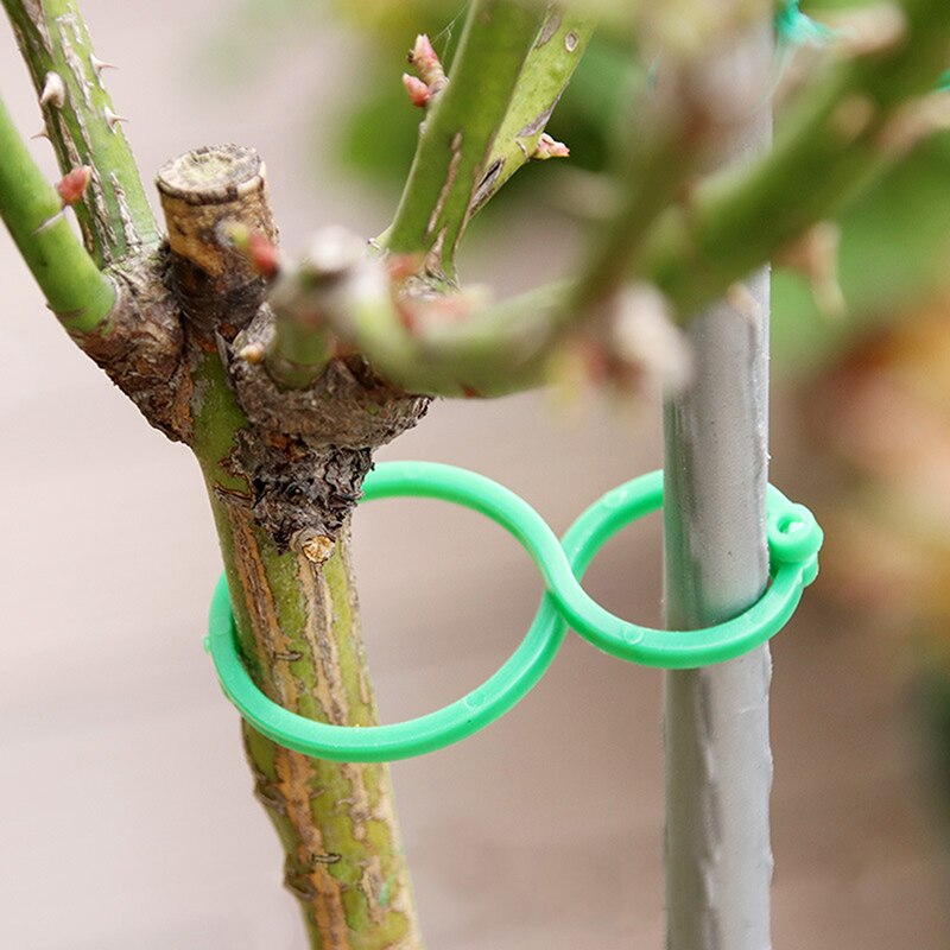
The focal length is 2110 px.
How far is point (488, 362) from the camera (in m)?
0.124
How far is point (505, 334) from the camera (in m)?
0.123
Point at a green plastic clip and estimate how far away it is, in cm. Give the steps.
Position in the image: (548, 619)
Edge pixels: (225, 690), (818, 538)
Apparent size = sqrt((818 - 225)**2 + (690 - 538)**2) = 612 px
Physical size ~ 5.3 cm
Distance from the camera = focal length * physical size / apparent size = 2110 * 5.3 / 612 = 18.3 cm
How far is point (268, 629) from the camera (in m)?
0.181
